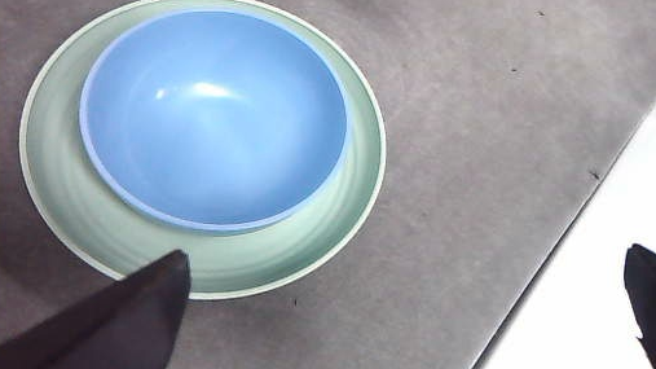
- the bowl near x=212, y=114 L-R distance from jaws (millimetres; positive means left): +124
- the plate near x=353, y=161 L/R: left
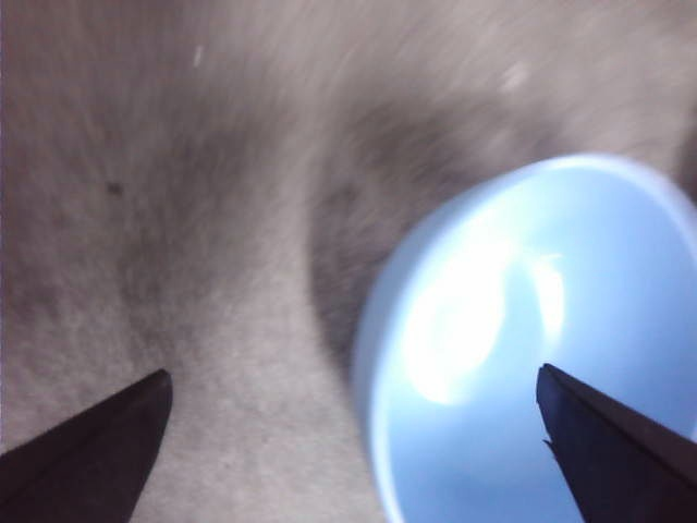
- the bowl near x=534, y=349 L-R distance from jaws (millimetres; use signs: + is left): -72
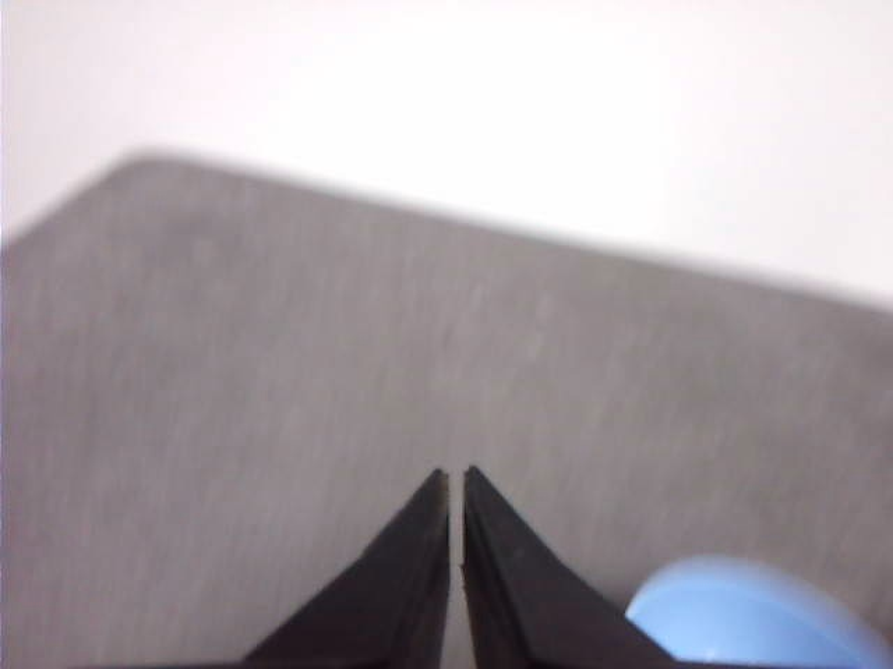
- the blue bowl near x=754, y=619 L-R distance from jaws (millimetres; positive means left): -138
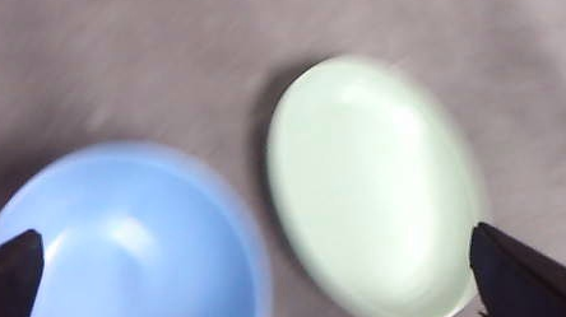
- the plate near x=371, y=186 L-R distance from jaws (millimetres; positive means left): -84
